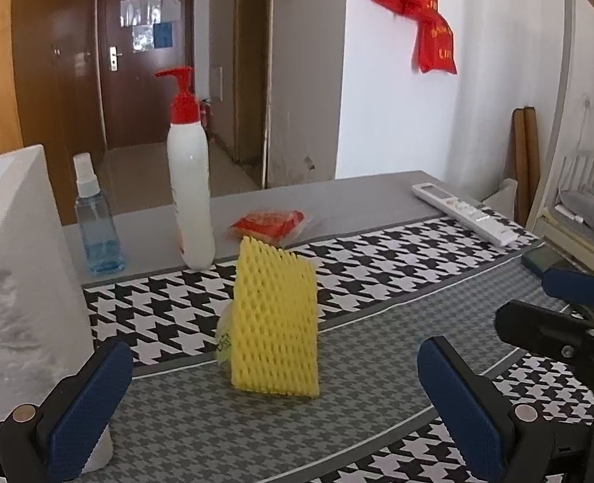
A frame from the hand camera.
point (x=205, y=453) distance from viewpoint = 0.18 m.
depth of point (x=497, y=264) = 0.38 m.
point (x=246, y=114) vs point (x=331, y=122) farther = Point (x=246, y=114).
